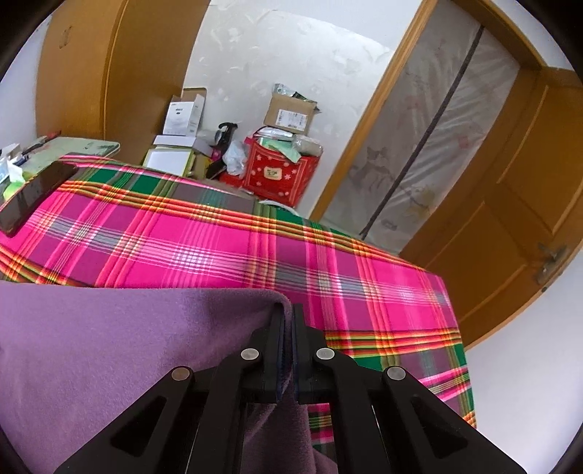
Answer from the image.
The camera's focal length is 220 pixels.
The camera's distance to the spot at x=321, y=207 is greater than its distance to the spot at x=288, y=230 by 1014 mm.
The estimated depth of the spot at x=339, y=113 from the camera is 908 mm.
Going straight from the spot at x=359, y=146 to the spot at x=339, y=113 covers 197 mm.
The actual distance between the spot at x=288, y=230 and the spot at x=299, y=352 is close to 209 mm.
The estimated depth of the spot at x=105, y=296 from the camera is 135 mm.
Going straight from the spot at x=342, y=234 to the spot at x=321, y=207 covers 1007 mm.
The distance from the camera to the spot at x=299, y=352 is 82 mm.
